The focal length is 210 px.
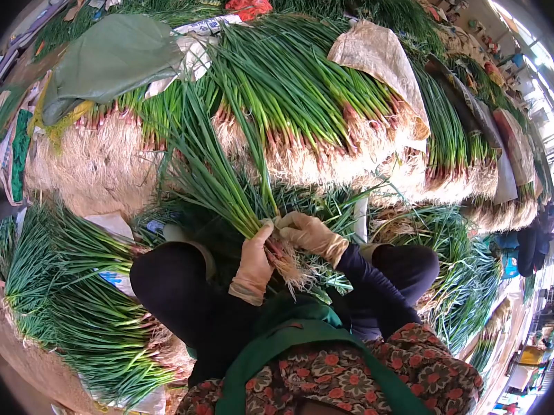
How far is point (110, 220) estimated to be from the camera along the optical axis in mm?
603

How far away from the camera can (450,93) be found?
2.073 ft

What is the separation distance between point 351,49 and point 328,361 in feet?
2.356

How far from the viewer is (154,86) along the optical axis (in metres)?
0.451

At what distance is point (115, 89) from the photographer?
1.061 feet

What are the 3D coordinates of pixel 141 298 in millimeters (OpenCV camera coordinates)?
(-233, 156, 286)

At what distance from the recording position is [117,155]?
42.3 centimetres

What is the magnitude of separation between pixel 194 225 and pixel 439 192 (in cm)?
88.2

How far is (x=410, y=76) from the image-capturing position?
0.532 meters

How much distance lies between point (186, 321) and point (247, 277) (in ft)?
0.530

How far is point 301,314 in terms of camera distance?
408 mm

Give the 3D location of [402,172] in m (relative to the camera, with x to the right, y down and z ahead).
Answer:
(0.405, -0.115, 0.597)

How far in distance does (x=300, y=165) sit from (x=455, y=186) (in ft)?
2.088

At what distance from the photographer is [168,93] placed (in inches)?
18.60

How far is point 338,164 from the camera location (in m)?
0.528

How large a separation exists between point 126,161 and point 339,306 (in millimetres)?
652

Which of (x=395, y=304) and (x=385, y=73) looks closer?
(x=395, y=304)

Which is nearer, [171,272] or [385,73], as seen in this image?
[171,272]

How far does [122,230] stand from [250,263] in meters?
0.580

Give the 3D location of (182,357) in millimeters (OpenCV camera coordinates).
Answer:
(-304, 480, 505)
